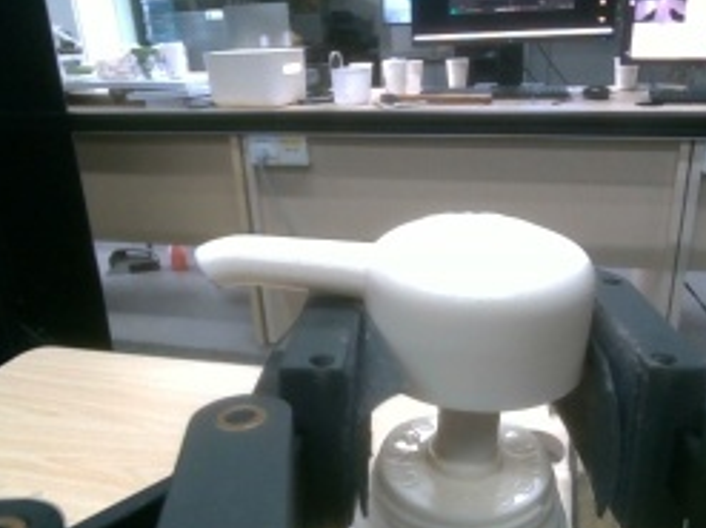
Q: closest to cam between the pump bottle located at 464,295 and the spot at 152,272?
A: The pump bottle located at 464,295
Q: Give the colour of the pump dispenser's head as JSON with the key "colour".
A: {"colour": "white"}
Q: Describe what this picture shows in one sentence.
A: A dark gripper is positioned around the head of a pump dispenser bottle, with a light wooden tabletop nearby and a cluttered office desk in the background.
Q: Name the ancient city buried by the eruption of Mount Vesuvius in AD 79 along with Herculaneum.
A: Pompeii
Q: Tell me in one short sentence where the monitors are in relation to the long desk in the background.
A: The monitors are on the long desk in the background.
